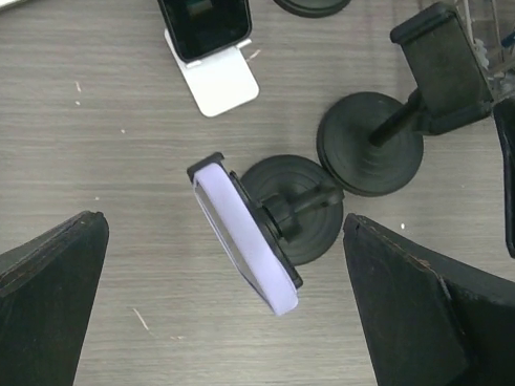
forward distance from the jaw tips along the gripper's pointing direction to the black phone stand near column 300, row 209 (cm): 5.9
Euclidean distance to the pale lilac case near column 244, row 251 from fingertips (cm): 3.0
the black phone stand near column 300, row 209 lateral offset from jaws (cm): right by 4.4
